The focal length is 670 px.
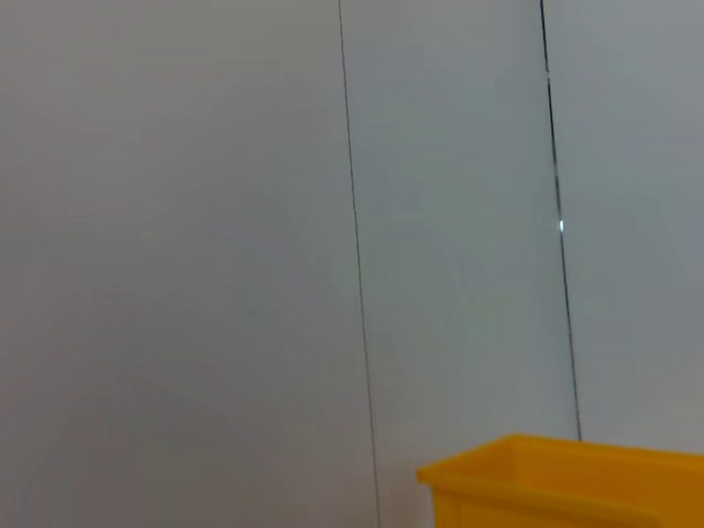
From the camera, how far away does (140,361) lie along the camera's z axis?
44.8 centimetres

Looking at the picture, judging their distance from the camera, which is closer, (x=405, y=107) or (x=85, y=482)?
(x=85, y=482)

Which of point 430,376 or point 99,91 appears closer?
point 99,91

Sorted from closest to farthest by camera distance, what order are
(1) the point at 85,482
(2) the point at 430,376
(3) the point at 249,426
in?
1. (1) the point at 85,482
2. (3) the point at 249,426
3. (2) the point at 430,376

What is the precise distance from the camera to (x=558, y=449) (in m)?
0.571

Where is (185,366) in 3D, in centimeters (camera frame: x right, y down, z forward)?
(-11.1, 7.0, 47.1)

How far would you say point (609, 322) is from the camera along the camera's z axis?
85.7 cm

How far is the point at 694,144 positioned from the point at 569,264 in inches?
8.04

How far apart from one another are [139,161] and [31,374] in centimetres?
15.6

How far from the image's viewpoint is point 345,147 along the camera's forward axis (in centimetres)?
61.1

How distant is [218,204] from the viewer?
1.656 feet

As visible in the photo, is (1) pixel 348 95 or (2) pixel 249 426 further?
(1) pixel 348 95

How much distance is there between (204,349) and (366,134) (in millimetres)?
267

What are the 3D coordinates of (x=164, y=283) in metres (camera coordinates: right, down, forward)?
(-0.125, 0.012, 0.466)

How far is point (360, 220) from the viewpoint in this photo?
616 mm

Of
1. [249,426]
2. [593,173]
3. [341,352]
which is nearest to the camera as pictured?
[249,426]

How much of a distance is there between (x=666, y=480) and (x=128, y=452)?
15.37 inches

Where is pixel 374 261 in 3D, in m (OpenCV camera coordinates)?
(0.028, -0.005, 0.624)

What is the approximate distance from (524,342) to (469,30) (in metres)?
0.372

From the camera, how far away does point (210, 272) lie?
0.494 m

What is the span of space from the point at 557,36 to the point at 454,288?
411 millimetres

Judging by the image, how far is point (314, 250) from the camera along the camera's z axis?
1.869ft

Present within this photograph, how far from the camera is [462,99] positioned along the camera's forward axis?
754 millimetres
